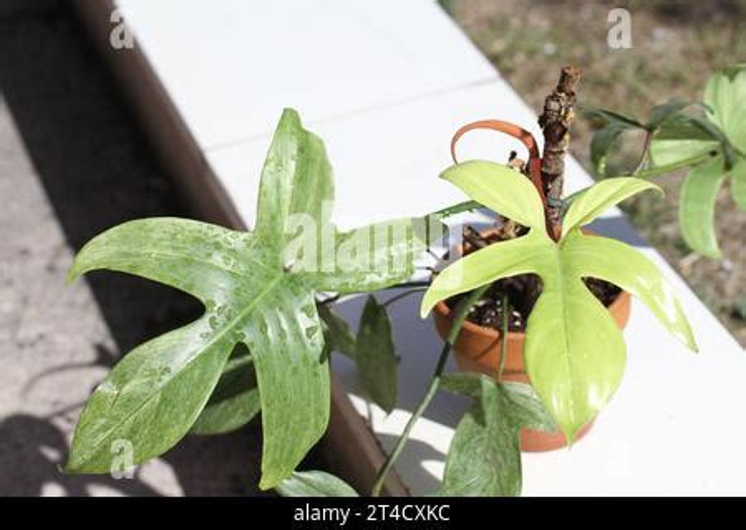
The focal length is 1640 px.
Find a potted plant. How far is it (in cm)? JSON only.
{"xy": [325, 267], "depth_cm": 114.9}
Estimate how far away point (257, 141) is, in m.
1.661
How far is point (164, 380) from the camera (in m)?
1.090
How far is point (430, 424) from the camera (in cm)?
135.6
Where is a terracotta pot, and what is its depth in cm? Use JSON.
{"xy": [514, 370], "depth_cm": 124.0}
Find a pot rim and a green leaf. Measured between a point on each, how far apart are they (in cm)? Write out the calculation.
Pot rim: at (496, 333), depth ≈ 122.4 cm
Green leaf: at (227, 320), depth ≈ 112.0 cm
Gap across the image ≈ 19.2 cm
Depth gap = 122.4 - 112.0 = 10.4 cm
Total distance = sqrt(gap across the image^2 + depth gap^2) = sqrt(19.2^2 + 10.4^2) = 21.8 cm
